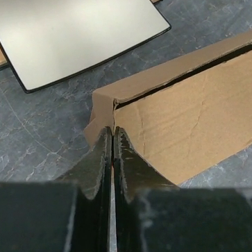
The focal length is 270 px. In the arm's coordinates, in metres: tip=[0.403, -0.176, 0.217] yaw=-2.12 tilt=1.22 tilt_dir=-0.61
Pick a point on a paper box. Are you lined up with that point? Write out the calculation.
Paper box: pixel (224, 105)
Where the gripper would land, going straight down: (91, 168)
Offset right in the image ≈ 0.075 m
Offset up in the image ≈ 0.023 m
Image right, in the arm's axes = (cos(yaw), sin(yaw)) = (cos(-2.12), sin(-2.12)) = (-0.522, -0.853)
Image up, in the arm's axes = (-sin(yaw), cos(yaw)) = (0.853, -0.522)
Move = offset right * image right + offset up * image up = 0.075 * (-0.522, -0.853) + 0.023 * (0.853, -0.522) = (-0.020, -0.076) m
Target = tip + move = (0.403, -0.176) + (-0.020, -0.076) = (0.383, -0.252) m
Length of the move = sqrt((-0.020)^2 + (-0.076)^2) = 0.079 m
Lined up (within 0.02 m)? 0.079 >= 0.02, so no
